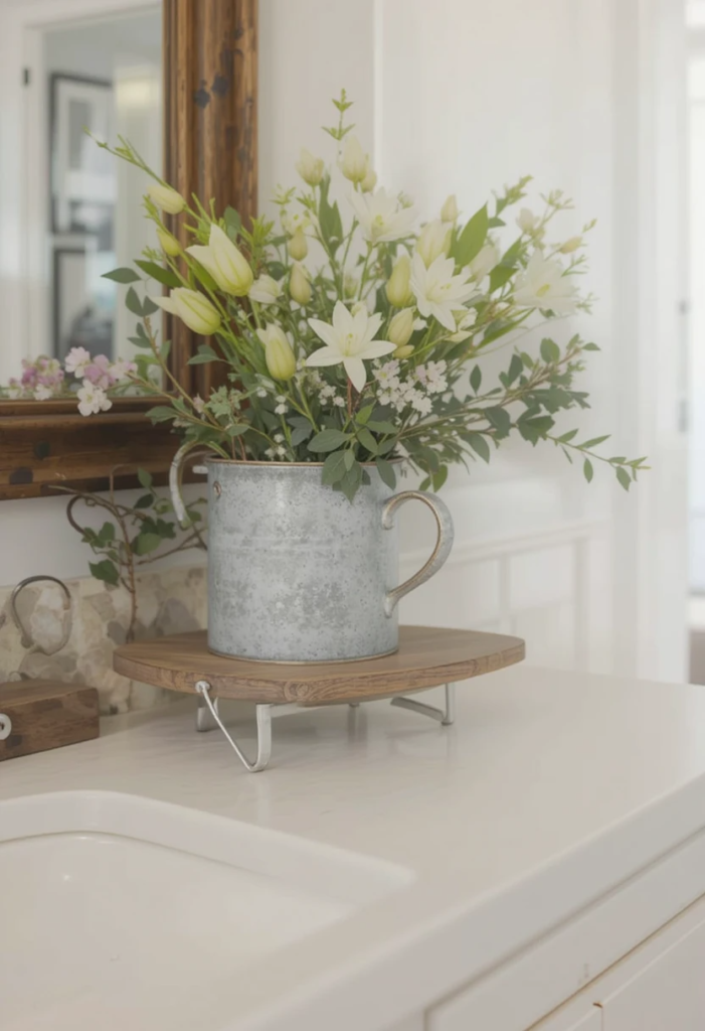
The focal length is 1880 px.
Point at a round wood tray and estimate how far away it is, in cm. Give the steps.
Location: (320, 680)
Opposite edges: (117, 671), (521, 657)
Size in the image = √((521 - 117)² + (671 - 657)²) = 404 px
Real size ≈ 31.5 cm
Depth = focal length × real size / size in the image = 1880 × 31.5 / 404 = 146.6 cm
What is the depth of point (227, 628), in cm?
150.7
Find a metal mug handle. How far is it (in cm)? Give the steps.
Location: (439, 543)
Opposite edges: (390, 614), (427, 494)
Size in the image = √((427 - 390)² + (614 - 494)²) = 126 px
Real size ≈ 10.1 cm
Depth = focal length × real size / size in the image = 1880 × 10.1 / 126 = 150.7 cm
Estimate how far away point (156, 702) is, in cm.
168.4
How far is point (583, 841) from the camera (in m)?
1.279
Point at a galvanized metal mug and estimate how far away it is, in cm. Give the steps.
Location: (305, 563)
Opposite edges: (177, 513), (417, 586)
Size in the image = √((417 - 177)² + (586 - 513)²) = 251 px
Real size ≈ 19.9 cm
Depth = focal length × real size / size in the image = 1880 × 19.9 / 251 = 149.1 cm
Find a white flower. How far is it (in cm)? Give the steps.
Location: (349, 342)
Opposite edges: (309, 318), (380, 356)
Size in the image = √((380 - 309)² + (356 - 318)²) = 81 px
Real size ≈ 6.1 cm
Depth = focal length × real size / size in the image = 1880 × 6.1 / 81 = 141.6 cm
